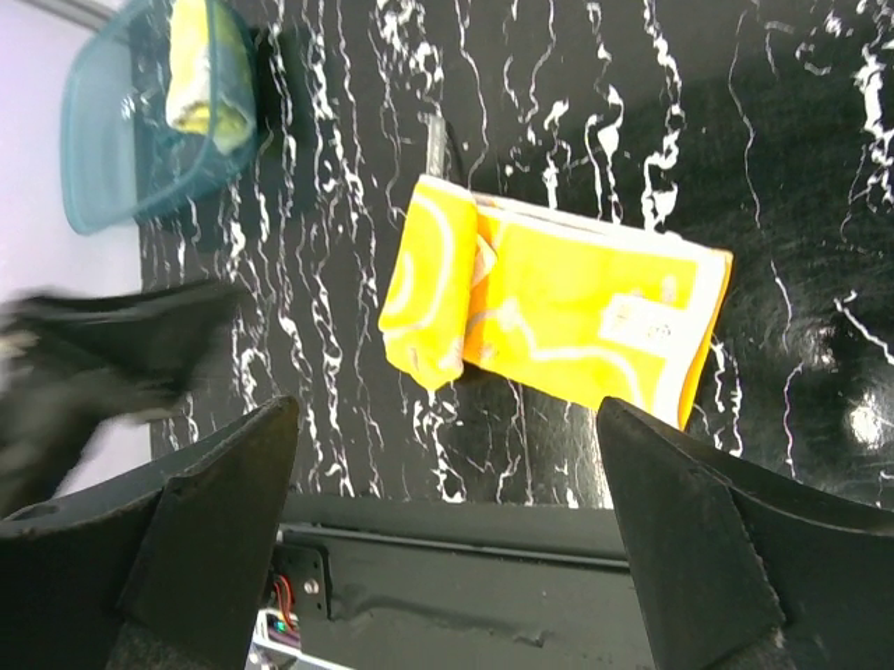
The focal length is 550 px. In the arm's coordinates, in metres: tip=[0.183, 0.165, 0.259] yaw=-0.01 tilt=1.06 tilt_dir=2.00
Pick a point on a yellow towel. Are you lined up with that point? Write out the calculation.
Yellow towel: pixel (579, 307)
Going straight down, the gripper lands at: (676, 383)
Error right in the picture ~ -0.065 m
Error up in the picture ~ 0.050 m
Picture right, in the arm's axes = (cos(yaw), sin(yaw)) = (cos(-0.01), sin(-0.01)) = (1.000, -0.010)
Picture up, in the arm's axes = (-sin(yaw), cos(yaw)) = (0.010, 1.000)
Move = error right * picture right + error up * picture up = -0.065 * (1.000, -0.010) + 0.050 * (0.010, 1.000) = (-0.065, 0.051) m
New position = tip + move = (0.183, 0.165) + (-0.065, 0.051) = (0.118, 0.216) m
Length of the move = sqrt((-0.065)**2 + 0.051**2) = 0.083 m
Lined up (within 0.02 m)? 0.083 >= 0.02, so no
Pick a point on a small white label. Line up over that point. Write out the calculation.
Small white label: pixel (640, 324)
Going straight down, the gripper lands at: (676, 383)
Error right in the picture ~ -0.022 m
Error up in the picture ~ 0.037 m
Picture right, in the arm's axes = (cos(yaw), sin(yaw)) = (cos(-0.01), sin(-0.01)) = (1.000, -0.010)
Picture up, in the arm's axes = (-sin(yaw), cos(yaw)) = (0.010, 1.000)
Move = error right * picture right + error up * picture up = -0.022 * (1.000, -0.010) + 0.037 * (0.010, 1.000) = (-0.022, 0.037) m
New position = tip + move = (0.183, 0.165) + (-0.022, 0.037) = (0.161, 0.202) m
Length of the move = sqrt((-0.022)**2 + 0.037**2) = 0.043 m
Lined up already (within 0.02 m)? 0.043 >= 0.02, so no
